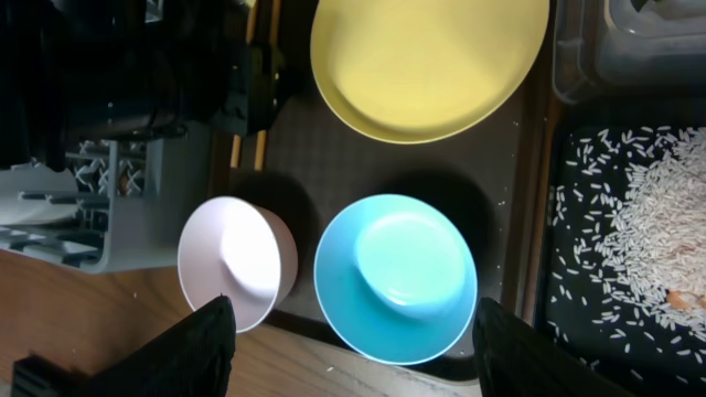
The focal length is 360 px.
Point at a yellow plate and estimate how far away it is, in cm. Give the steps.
Pixel: (423, 61)
Opposite edges: (313, 71), (527, 71)
Size in pixels = 527 - 313 = 214 px
True size ~ 17.1 cm
Depth = focal length * true size / size in pixels = 360 * 17.1 / 214 = 28.8 cm
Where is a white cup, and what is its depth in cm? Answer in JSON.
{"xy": [238, 263], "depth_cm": 36.5}
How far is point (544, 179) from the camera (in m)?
0.25
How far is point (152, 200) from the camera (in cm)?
33.9
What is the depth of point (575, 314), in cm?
24.6
